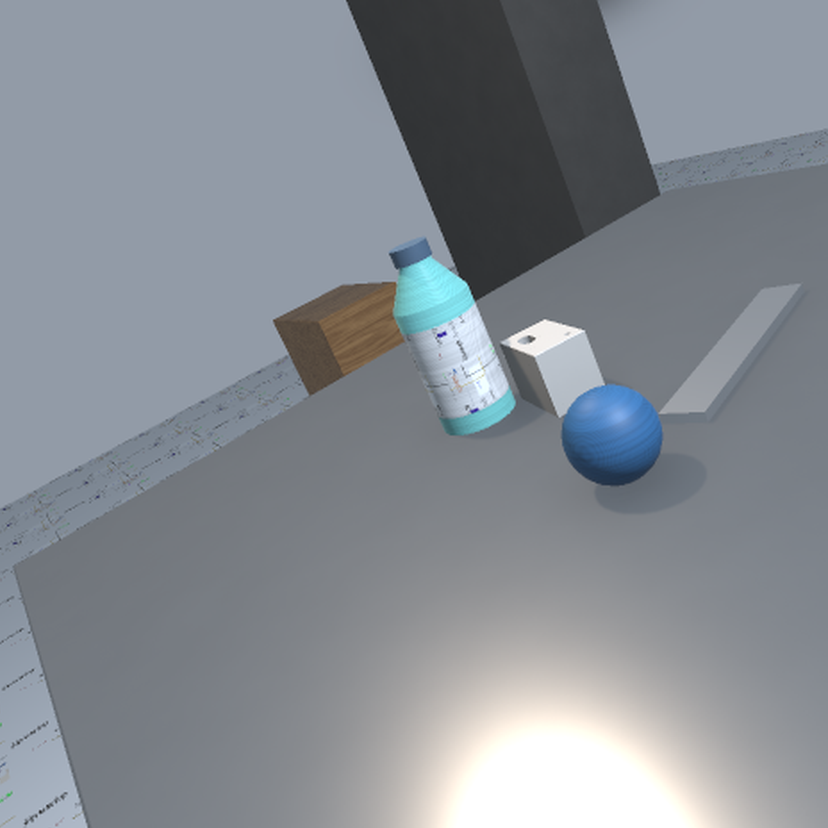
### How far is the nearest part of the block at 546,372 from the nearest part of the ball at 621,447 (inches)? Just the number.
3.6

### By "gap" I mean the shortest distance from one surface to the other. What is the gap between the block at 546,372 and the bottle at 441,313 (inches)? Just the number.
0.2

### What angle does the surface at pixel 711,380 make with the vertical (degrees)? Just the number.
90

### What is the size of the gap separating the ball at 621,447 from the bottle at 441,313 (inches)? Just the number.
5.5

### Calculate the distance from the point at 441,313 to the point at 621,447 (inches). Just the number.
8.1

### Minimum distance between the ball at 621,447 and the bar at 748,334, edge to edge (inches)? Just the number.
1.4

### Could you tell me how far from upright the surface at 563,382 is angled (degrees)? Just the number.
0

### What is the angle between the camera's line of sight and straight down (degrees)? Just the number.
71

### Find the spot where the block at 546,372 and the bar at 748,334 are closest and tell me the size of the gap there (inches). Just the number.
2.7

